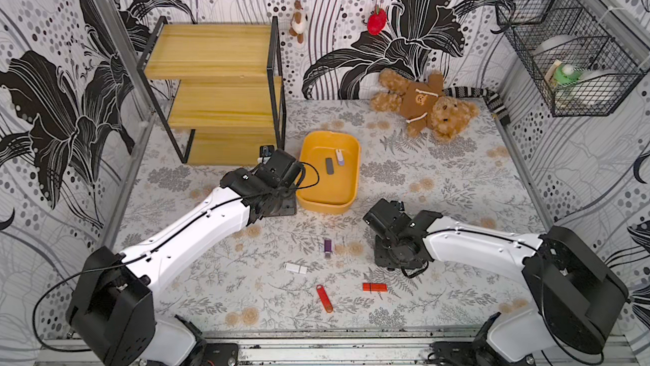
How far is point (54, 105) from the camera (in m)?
0.806
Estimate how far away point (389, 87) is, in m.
1.168
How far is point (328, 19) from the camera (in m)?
1.049
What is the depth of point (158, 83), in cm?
121.5
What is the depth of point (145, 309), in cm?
43.2
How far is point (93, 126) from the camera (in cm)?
96.0
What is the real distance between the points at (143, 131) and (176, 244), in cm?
85.2
